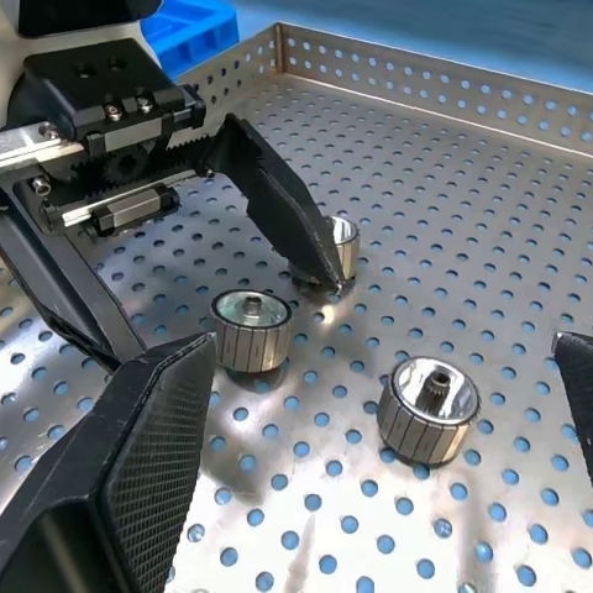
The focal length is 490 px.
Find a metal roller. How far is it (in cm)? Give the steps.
Pixel: (251, 318)
Opposite edges: (215, 331), (289, 331)
Size in pixels = 289 - 215 = 74 px
True size ≈ 3.0 cm
Depth = focal length · true size / size in pixels = 490 · 3.0 / 74 = 19.9 cm
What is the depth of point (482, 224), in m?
0.292
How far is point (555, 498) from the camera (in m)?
0.177
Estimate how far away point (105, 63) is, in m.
0.144
